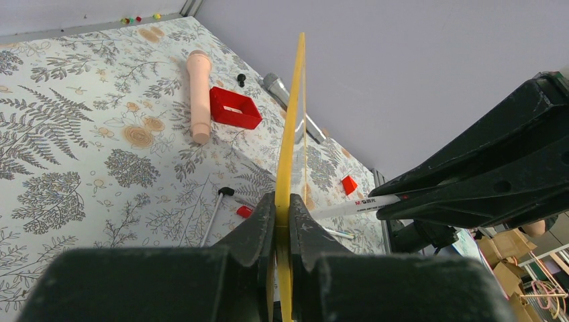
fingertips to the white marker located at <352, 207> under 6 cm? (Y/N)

N

